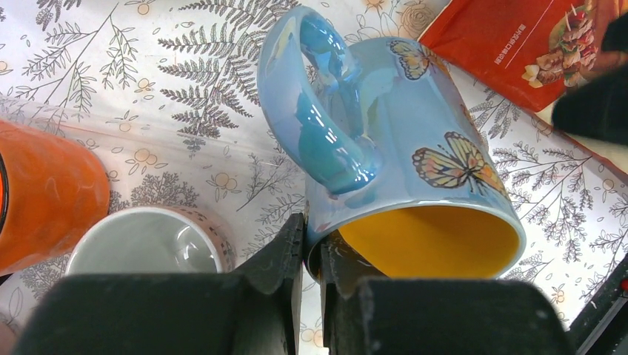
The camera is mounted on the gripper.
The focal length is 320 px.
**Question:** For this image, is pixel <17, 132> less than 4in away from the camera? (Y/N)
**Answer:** N

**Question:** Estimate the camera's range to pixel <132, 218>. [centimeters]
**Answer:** Around 14.2cm.

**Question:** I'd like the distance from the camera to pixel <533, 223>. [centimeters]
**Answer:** Approximately 24.2cm.

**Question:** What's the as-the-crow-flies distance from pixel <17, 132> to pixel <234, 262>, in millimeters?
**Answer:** They're about 143mm apart.

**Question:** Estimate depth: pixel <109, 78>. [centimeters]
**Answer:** 23.0cm.

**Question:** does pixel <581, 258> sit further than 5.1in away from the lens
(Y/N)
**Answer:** Y

